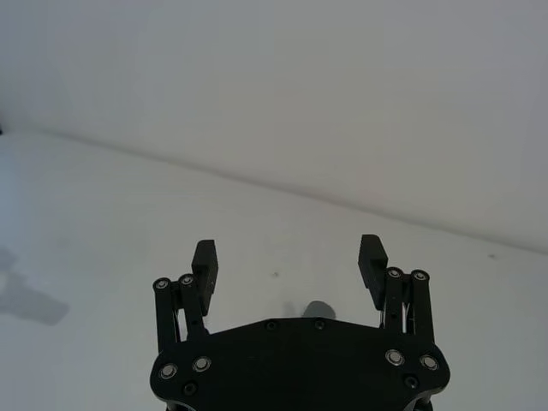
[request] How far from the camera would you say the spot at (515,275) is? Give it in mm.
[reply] 348 millimeters
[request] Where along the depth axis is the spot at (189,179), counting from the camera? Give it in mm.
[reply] 517 millimeters
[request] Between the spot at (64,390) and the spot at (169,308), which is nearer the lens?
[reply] The spot at (169,308)
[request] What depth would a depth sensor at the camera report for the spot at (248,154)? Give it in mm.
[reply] 488 millimeters
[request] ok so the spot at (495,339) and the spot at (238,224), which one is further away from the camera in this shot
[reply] The spot at (238,224)
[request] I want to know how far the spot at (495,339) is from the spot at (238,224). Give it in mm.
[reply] 287 millimeters
